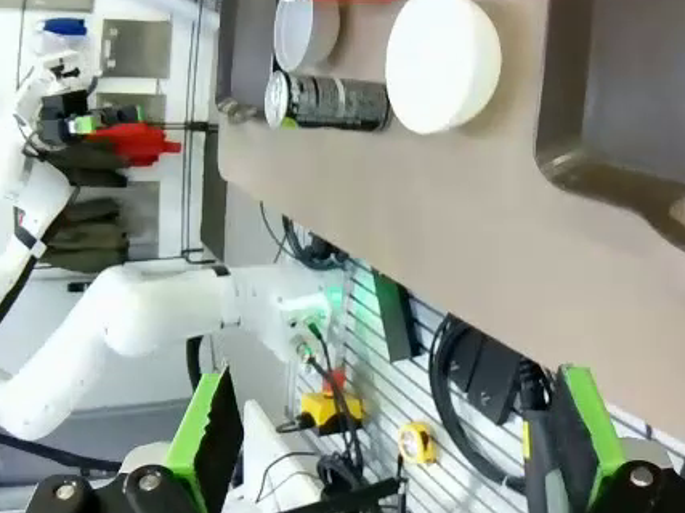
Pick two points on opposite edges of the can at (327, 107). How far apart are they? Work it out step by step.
True size ≈ 4.6 cm
Endpoints: (327, 127), (329, 78)
Size in pixels = √((329 - 327)² + (127 - 78)²) = 49 px
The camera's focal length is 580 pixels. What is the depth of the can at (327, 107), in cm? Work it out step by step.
Depth = focal length · true size / size in pixels = 580 · 4.6 / 49 = 54.4 cm
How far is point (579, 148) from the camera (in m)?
0.364
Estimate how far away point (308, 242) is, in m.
1.044
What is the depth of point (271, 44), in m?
0.769
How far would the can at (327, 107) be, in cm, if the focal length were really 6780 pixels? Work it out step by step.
Depth = focal length · true size / size in pixels = 6780 · 4.6 / 49 = 636.5 cm
